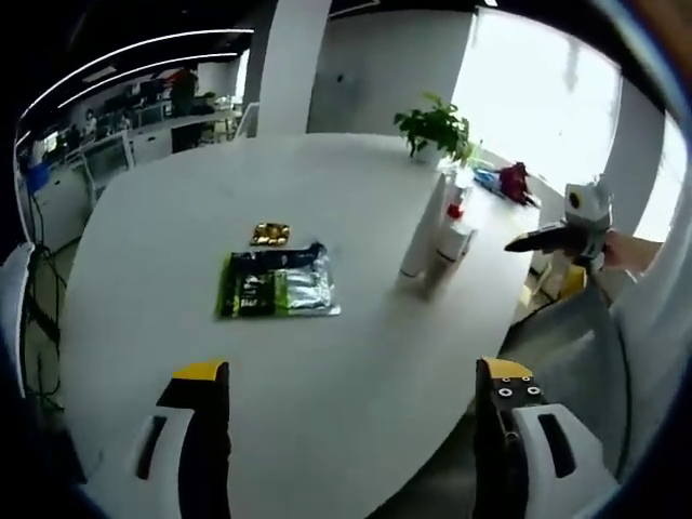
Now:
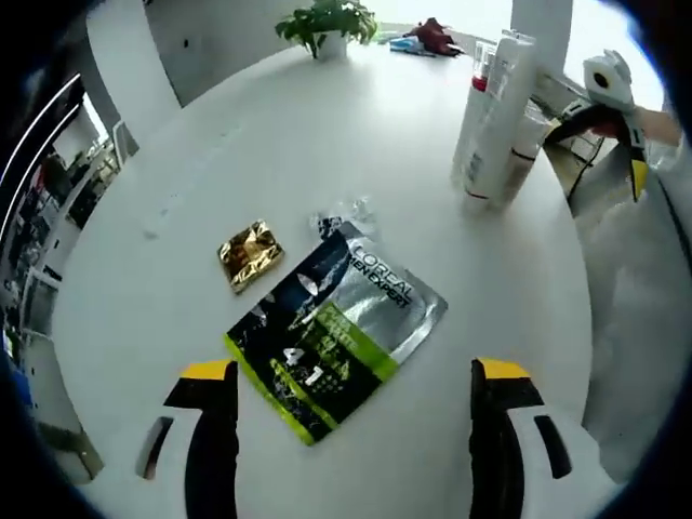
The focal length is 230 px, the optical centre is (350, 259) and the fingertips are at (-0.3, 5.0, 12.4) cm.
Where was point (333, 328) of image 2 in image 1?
[277, 281]
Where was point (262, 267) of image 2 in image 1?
[271, 241]
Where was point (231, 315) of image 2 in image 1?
[240, 249]
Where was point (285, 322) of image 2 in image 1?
[259, 265]
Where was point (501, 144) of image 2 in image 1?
[423, 238]
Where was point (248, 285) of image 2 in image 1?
[259, 245]
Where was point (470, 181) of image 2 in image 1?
[404, 262]
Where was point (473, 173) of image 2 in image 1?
[406, 257]
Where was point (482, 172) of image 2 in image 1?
[410, 256]
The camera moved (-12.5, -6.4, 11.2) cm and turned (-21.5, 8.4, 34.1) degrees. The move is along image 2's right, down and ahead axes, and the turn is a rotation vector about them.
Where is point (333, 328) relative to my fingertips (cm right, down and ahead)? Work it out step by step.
Same point in image 1: (277, 281)
Lens distortion: small
Without the rotation = (277, 281) rotated by (21.5, -8.4, -34.1) degrees = (241, 247)
Shift in x = 241 − 333 = -92 px
Pixels from centre = 241 − 350 = -109 px
Depth = (focal length × move right − pixels from centre × move ahead) / shift = (230 × (-12.5) − (-109) × 11.2) / (-92) = (-2875 − (-1220.8)) / (-92) = -1654.2 / (-92) = 18.0 cm
Right of the camera ≈ -1.4 cm
Down from the camera ≈ 5.6 cm
From the fingertips = (right, down, depth) − fingertips = (-1.4, 5.6, 18.0) − (-0.3, 5.0, 12.4) = (-1.1, 0.6, 5.6) cm
Between the fingers? no
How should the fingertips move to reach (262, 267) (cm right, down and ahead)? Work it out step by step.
Same point in image 1: (271, 241)
Lens distortion: small
Without the rotation = (271, 241) rotated by (21.5, -8.4, -34.1) degrees = (203, 216)
Shift in x = 203 − 262 = -59 px
Pixels from centre = 203 − 350 = -147 px
Depth = (focal length × move right − pixels from centre × move ahead) / shift = (230 × (-12.5) − (-147) × 11.2) / (-59) = (-2875 − (-1646.4)) / (-59) = -1228.6 / (-59) = 20.8 cm
Right of the camera ≈ -8.5 cm
Down from the camera ≈ 0.8 cm
From the fingertips = (right, down, depth) − fingertips = (-8.5, 0.8, 20.8) − (-0.3, 5.0, 12.4) = (-8.2, -4.2, 8.4) cm
Between the fingers? no
